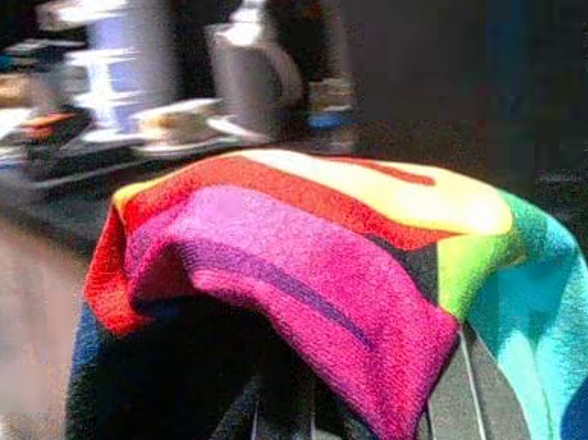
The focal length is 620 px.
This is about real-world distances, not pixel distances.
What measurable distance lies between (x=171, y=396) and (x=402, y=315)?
4.2 centimetres

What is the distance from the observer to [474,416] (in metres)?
0.072

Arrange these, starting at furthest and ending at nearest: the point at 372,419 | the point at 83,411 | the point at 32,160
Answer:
1. the point at 32,160
2. the point at 83,411
3. the point at 372,419

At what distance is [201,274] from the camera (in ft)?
0.252

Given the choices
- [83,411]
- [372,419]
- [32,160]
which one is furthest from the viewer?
[32,160]

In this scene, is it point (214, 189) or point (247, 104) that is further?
point (247, 104)

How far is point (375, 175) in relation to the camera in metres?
0.097

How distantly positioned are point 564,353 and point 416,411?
5.6 cm

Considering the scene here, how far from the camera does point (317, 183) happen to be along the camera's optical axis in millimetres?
89

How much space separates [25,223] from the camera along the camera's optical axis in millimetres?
920

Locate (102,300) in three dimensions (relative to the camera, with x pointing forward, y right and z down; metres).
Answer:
(0.094, -0.029, 0.012)

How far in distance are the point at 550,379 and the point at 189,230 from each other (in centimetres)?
7.5

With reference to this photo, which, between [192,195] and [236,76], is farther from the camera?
[236,76]

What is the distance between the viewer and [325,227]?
0.262 feet

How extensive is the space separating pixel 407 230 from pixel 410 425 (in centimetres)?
2.5

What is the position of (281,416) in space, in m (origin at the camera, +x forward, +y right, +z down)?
(0.072, -0.001, 0.022)

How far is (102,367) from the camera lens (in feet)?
0.312

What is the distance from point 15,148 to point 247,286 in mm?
1151

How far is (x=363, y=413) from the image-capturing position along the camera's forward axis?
7.0 centimetres

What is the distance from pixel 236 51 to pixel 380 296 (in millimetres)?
1044

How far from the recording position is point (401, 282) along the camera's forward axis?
76 mm

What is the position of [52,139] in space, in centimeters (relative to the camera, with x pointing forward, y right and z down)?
(109.2, -42.2, -14.2)

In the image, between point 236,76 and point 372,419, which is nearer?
point 372,419
